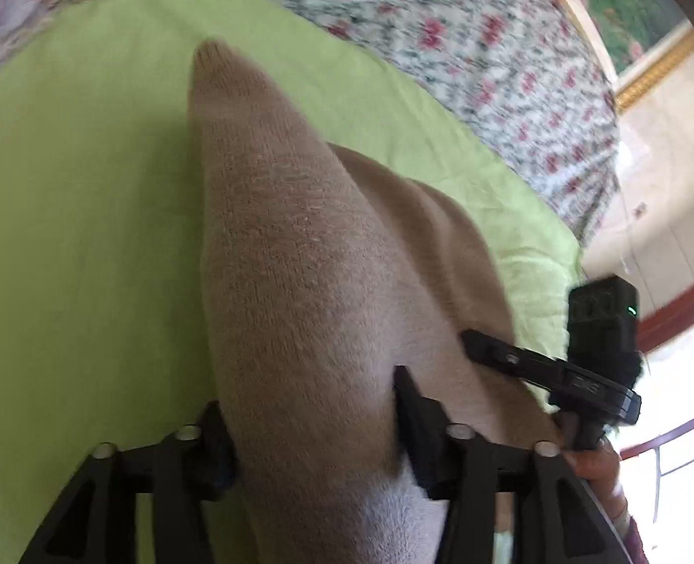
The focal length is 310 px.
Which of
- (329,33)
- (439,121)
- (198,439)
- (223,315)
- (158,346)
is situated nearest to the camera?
(198,439)

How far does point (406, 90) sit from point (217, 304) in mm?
408

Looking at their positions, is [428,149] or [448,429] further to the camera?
[428,149]

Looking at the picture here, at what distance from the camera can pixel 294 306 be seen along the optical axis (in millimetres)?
89

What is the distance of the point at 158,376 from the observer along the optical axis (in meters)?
0.106

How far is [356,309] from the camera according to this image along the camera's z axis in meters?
0.098

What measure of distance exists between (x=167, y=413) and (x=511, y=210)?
1.931ft

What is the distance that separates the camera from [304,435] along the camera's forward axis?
0.076 m

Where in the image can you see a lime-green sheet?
[57,240]

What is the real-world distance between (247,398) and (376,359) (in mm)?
43

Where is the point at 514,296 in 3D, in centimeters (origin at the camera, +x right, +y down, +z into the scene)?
(24.6, 1.9, 39.9)

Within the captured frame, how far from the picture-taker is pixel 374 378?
0.094m

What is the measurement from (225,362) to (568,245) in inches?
38.71

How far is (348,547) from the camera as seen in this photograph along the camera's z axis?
0.065 metres

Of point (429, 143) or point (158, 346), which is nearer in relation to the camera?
point (158, 346)

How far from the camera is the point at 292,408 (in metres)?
0.078

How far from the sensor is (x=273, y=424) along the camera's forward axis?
7.6 centimetres

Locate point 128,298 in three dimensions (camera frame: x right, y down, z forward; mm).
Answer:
(-97, 7, 110)
